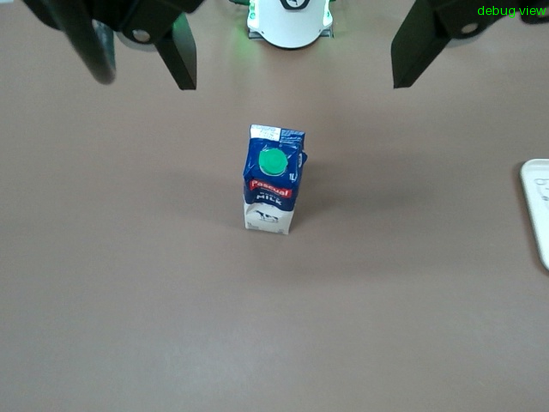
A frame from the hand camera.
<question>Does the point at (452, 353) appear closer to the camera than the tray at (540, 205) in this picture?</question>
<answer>Yes.</answer>
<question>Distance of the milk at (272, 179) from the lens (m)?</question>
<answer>Approximately 0.409m.</answer>
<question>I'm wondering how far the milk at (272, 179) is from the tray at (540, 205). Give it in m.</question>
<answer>Approximately 0.513m.</answer>
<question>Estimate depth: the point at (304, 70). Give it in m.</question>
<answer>Approximately 0.696m.</answer>
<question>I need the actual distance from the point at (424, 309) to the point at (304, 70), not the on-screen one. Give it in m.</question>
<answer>Approximately 0.513m.</answer>
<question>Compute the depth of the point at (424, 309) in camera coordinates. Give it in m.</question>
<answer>Approximately 0.533m.</answer>
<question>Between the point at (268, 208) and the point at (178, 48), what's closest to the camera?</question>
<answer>The point at (178, 48).</answer>
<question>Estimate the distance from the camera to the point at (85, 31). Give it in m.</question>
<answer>Approximately 0.101m.</answer>
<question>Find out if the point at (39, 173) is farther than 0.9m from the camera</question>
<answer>No.</answer>
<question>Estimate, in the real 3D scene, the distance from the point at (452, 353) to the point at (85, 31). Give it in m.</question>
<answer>Approximately 0.603m.</answer>
